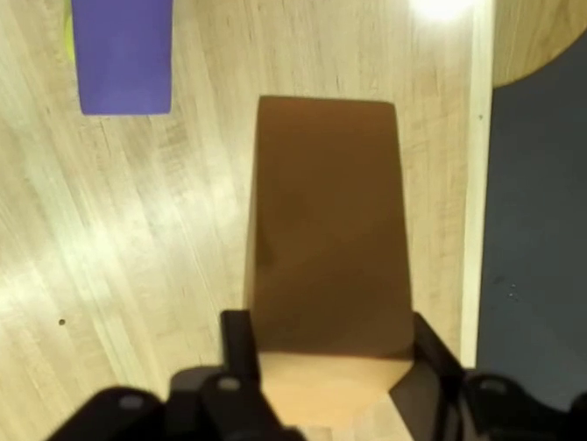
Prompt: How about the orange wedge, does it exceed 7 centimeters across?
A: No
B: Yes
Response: A

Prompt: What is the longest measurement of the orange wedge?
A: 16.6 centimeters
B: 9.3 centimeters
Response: B

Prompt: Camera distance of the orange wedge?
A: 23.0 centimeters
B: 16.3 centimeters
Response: B

